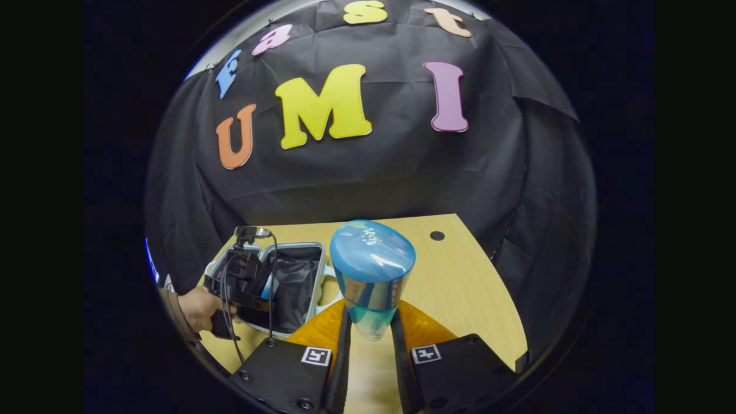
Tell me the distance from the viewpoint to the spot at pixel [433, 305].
Around 0.381 m.

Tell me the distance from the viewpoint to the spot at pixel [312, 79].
Around 0.531 m.

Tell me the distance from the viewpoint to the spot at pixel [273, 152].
Around 0.704 m.

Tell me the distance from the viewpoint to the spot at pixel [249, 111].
Around 0.630 m.

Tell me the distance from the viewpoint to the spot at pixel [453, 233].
Around 0.626 m.

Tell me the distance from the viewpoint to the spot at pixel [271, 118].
Around 0.635 m.

